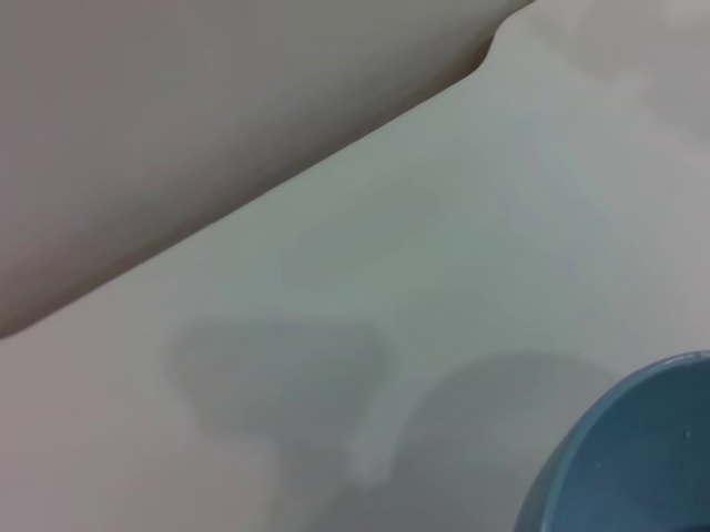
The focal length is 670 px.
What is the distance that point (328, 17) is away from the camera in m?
0.367

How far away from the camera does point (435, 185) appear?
39.0cm

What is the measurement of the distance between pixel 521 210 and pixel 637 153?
0.079m

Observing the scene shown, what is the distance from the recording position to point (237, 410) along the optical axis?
0.330 meters

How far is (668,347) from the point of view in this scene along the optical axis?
13.08 inches

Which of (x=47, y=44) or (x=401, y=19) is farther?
(x=401, y=19)

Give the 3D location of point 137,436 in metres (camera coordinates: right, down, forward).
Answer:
(-0.102, 0.081, 0.328)

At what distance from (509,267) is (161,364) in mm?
188

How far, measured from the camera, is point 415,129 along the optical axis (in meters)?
0.412

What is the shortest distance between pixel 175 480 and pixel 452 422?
13.2cm

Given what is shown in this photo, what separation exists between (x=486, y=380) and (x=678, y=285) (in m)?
0.112

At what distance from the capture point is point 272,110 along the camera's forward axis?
0.396 meters

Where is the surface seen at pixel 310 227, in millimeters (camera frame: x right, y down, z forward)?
(-21, -23, 381)

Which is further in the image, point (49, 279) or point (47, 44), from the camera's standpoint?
point (49, 279)

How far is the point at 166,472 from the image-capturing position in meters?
0.318

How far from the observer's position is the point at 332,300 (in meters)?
0.356

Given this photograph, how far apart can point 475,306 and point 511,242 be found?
4.5 centimetres

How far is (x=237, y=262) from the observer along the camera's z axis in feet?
1.222

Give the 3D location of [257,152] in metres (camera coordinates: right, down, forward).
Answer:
(-0.055, -0.072, 0.417)

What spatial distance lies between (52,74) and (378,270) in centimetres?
18.1

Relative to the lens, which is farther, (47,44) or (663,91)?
(663,91)
